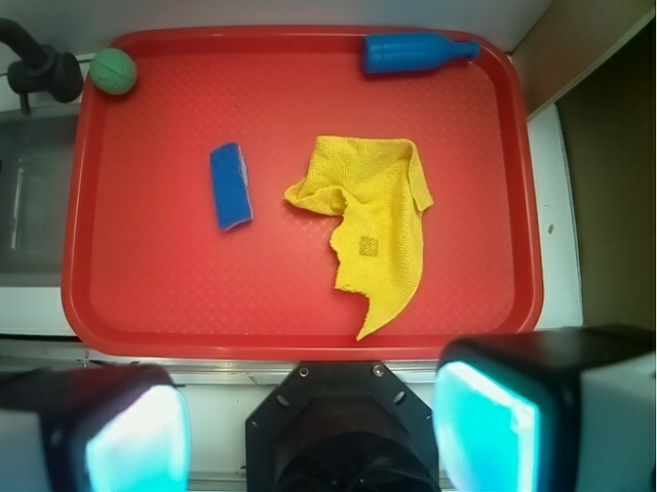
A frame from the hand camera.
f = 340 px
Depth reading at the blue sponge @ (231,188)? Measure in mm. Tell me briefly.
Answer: Depth: 280 mm.
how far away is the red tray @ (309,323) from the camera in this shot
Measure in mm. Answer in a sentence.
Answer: The depth is 284 mm.
